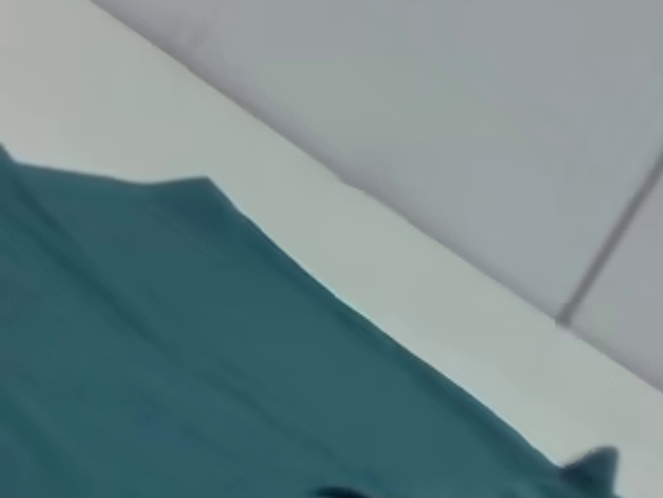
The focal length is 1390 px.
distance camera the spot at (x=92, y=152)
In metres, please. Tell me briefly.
Approximately 0.765 m.
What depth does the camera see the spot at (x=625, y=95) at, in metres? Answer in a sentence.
That's 0.961 m.
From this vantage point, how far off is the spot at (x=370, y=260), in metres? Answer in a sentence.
It's roughly 0.869 m from the lens.
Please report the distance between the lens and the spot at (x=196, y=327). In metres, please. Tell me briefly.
Close to 0.579 m.
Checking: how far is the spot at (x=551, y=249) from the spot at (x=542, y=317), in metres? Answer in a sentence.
My estimate is 0.052 m.
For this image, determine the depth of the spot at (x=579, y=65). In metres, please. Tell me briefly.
0.978 m or so.
